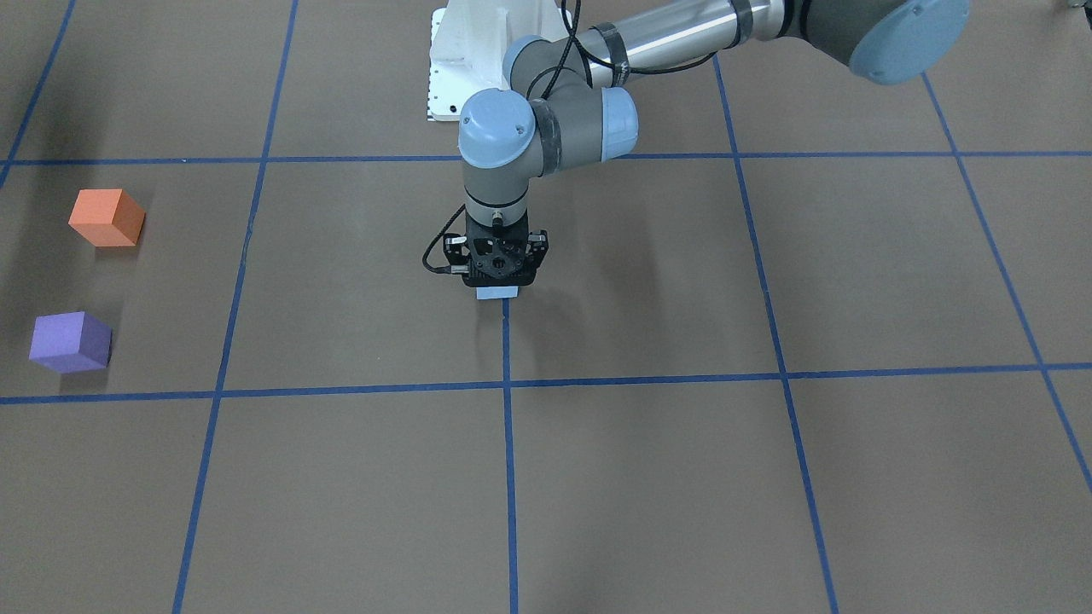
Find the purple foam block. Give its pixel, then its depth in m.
(70, 342), 0.766 m
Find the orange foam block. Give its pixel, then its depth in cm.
(103, 217), 84.1 cm
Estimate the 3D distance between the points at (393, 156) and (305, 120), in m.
0.172
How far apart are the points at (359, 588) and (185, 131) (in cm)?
78.5
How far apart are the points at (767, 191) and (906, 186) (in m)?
0.248
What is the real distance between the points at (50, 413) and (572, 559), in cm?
71.6
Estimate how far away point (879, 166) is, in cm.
102.4
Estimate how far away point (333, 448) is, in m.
0.786
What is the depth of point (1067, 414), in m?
0.852
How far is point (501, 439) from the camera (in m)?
0.803
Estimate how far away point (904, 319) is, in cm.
90.5
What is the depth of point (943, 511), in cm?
78.7
